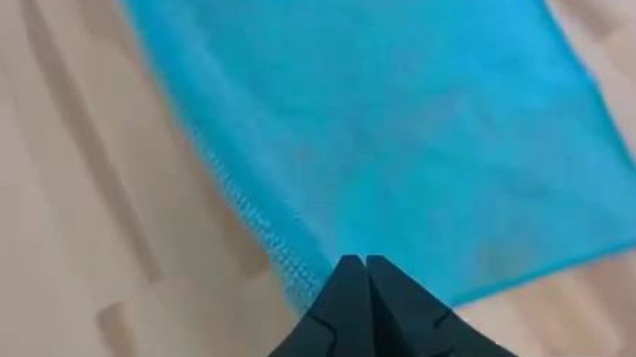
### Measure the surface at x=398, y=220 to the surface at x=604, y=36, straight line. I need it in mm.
about 225 millimetres

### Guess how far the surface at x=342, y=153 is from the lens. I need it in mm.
about 303 millimetres

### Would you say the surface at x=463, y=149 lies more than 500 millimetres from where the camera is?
no

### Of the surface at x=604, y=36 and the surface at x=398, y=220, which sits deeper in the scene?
the surface at x=604, y=36

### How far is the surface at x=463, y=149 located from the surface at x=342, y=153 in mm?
about 83 millimetres

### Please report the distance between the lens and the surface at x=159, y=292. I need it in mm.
about 272 millimetres

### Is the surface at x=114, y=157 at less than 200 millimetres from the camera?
no

